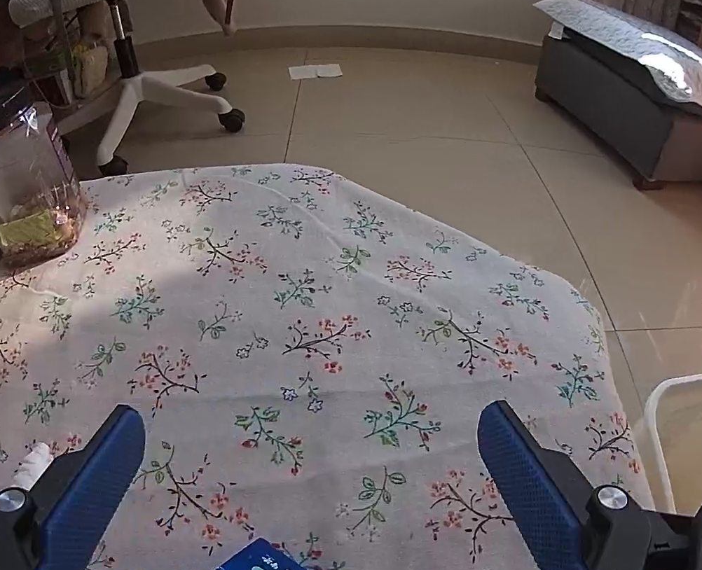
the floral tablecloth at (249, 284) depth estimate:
32.5 centimetres
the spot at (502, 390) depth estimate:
26.2 centimetres
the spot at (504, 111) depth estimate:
115.1 centimetres
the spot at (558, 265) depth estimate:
73.0 centimetres
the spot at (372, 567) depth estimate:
19.2 centimetres
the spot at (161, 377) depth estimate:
26.8 centimetres
